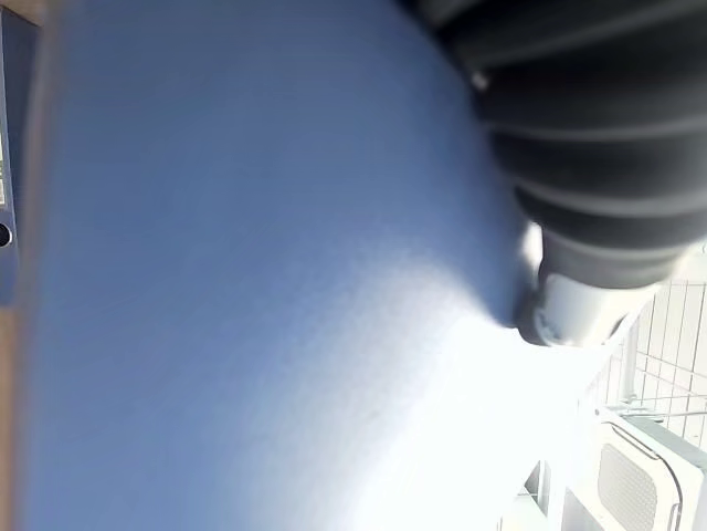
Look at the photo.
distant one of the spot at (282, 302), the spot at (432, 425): The spot at (432, 425)
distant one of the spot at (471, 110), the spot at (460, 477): The spot at (460, 477)
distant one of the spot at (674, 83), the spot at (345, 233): The spot at (345, 233)
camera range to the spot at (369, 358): 8.4 centimetres
